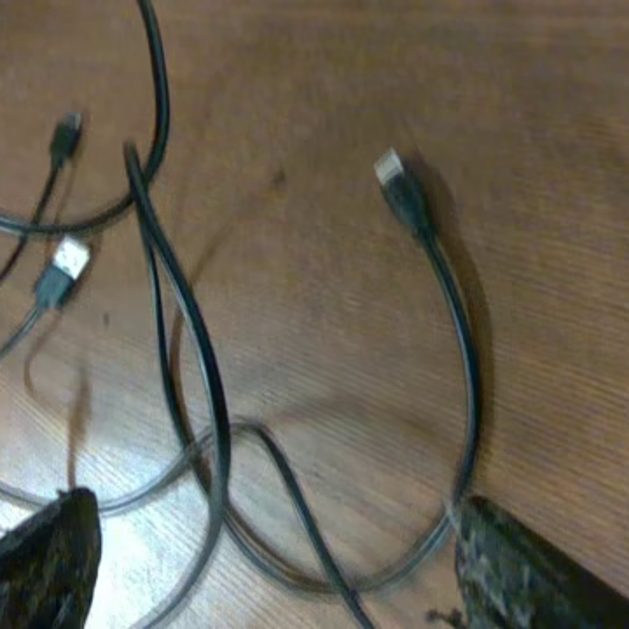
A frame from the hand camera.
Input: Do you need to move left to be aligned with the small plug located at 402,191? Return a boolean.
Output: false
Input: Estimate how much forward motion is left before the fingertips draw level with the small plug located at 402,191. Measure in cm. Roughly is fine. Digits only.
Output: 10
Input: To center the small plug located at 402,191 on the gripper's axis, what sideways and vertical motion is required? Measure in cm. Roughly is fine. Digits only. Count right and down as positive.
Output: (4, -3)
